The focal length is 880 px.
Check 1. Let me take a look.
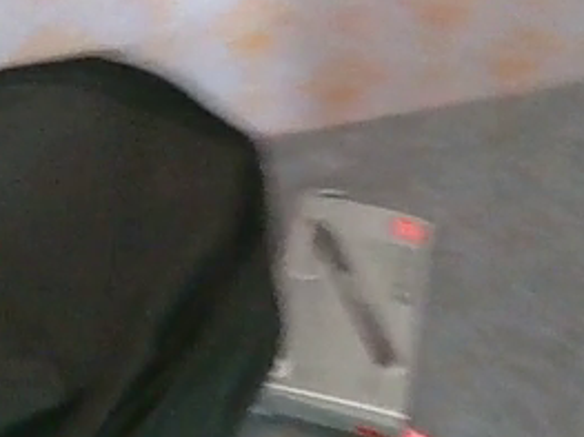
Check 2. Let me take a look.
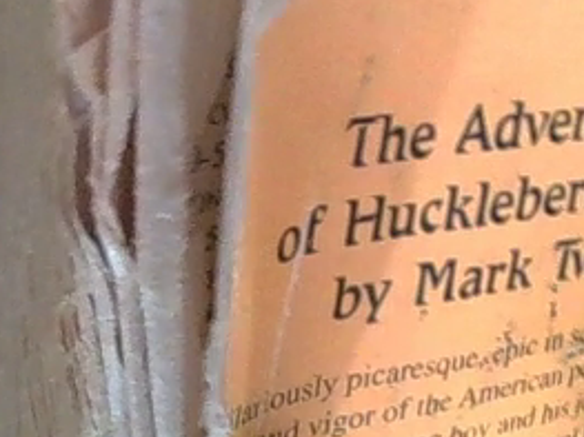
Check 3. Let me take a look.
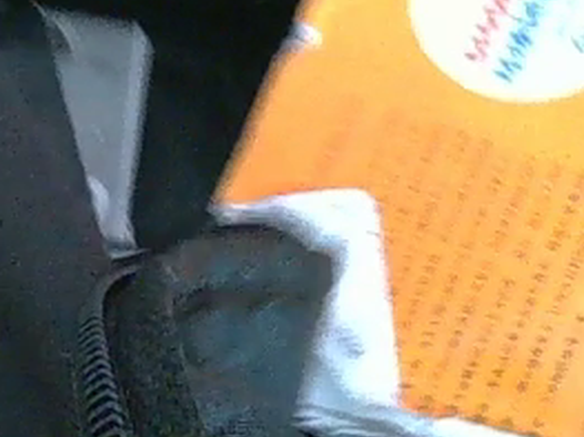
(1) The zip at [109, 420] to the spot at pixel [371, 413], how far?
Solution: Just about 128 millimeters.
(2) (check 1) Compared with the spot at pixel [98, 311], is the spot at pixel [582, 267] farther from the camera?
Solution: Yes
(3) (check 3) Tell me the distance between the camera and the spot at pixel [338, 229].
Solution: Maybe 213 millimeters.
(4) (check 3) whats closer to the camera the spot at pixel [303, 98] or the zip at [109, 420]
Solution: The zip at [109, 420] is in front.
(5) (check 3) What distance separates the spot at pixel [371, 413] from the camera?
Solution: The spot at pixel [371, 413] sits about 204 millimeters away.
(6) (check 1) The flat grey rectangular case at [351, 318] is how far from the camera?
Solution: Approximately 521 millimeters.
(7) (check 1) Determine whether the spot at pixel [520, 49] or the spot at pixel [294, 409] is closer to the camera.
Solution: Should be the spot at pixel [294, 409].
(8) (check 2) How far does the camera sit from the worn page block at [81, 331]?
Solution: 69 millimeters or so.
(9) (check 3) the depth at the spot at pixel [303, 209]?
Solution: It's 215 millimeters away.
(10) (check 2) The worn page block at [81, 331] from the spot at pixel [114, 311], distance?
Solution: It comes to 4 millimeters.
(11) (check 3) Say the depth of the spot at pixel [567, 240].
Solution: That's 208 millimeters.
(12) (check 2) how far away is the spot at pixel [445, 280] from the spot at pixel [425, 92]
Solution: I get 20 millimeters.
